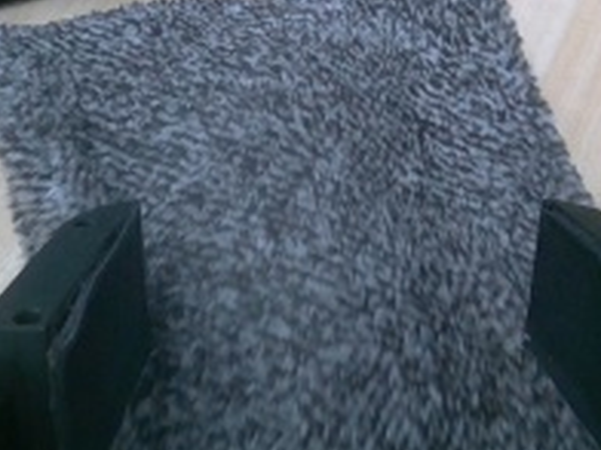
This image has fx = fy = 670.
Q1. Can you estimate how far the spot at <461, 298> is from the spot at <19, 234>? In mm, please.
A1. 72

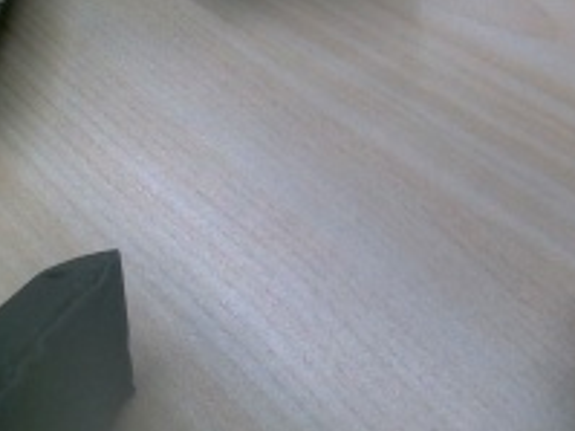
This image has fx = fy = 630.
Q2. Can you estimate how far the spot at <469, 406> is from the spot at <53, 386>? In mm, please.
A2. 63

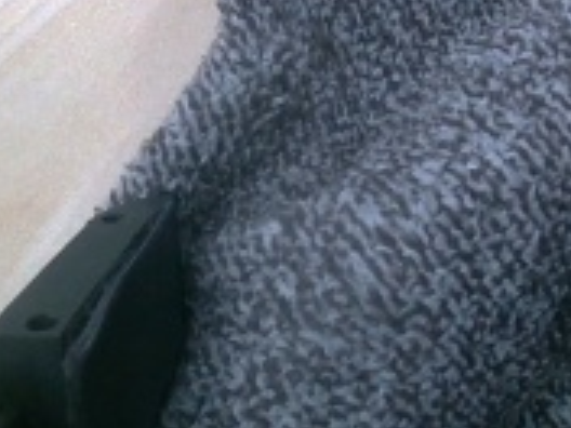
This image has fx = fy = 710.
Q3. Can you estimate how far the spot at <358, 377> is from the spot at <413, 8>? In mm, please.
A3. 52

